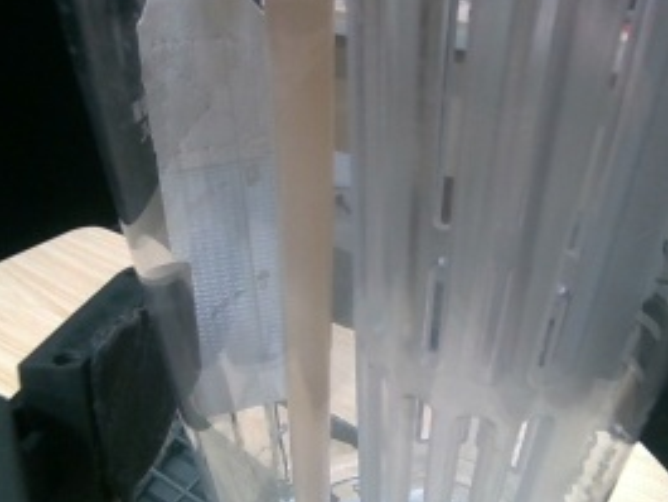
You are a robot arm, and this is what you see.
Going by depth from the camera, is the point at [137, 339] the nearer one relative to the point at [41, 281]? Write 1 for yes and 0 for no. Answer: 1
Going by depth from the camera, is the point at [41, 316] the nearer one relative to the point at [99, 435]? Write 1 for yes and 0 for no. Answer: 0
i need the depth for the point at [112, 367]
No need to be exact. Write numbers in words. Answer: seven centimetres
Taking depth into account, what's the distance between the point at [41, 281] and the point at [122, 412]? No need to be exact. Write numbers in words. Answer: forty-seven centimetres
